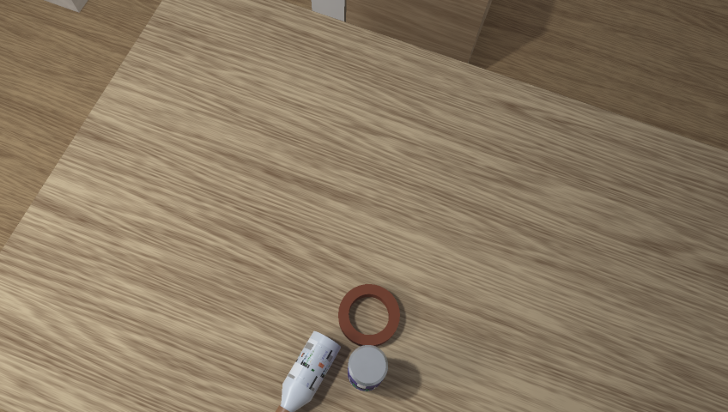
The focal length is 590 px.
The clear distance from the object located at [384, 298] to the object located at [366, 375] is 0.012 m.
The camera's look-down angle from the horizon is 69°.
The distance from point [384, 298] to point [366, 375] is 0.183 m.
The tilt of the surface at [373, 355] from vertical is 90°.
